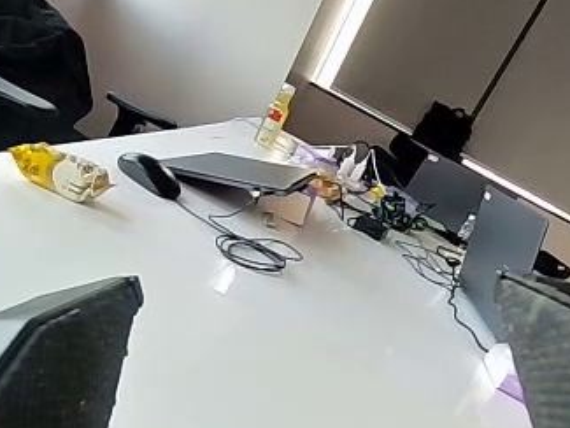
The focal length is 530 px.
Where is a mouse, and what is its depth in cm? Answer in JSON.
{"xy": [146, 171], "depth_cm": 76.4}
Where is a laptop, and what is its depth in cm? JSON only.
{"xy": [507, 235], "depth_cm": 99.9}
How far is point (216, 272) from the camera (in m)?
0.628
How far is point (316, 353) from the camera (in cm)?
57.4
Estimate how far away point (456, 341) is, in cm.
85.6
